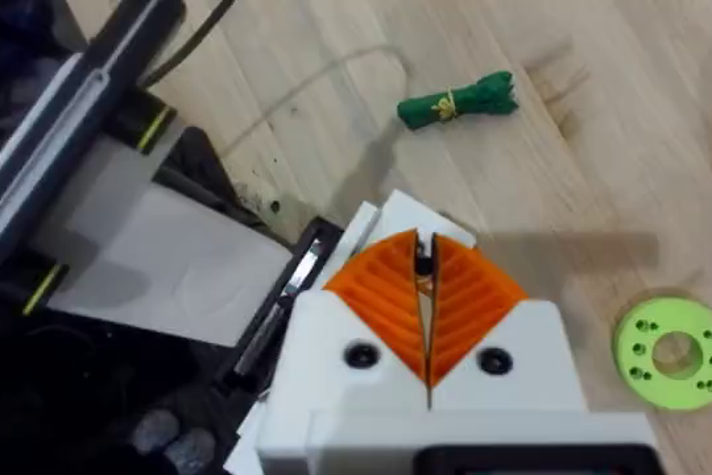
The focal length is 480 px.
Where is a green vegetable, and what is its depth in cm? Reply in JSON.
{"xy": [455, 102], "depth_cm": 41.0}
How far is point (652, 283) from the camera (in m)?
0.405
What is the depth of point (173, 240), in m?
0.199
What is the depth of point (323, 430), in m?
0.094
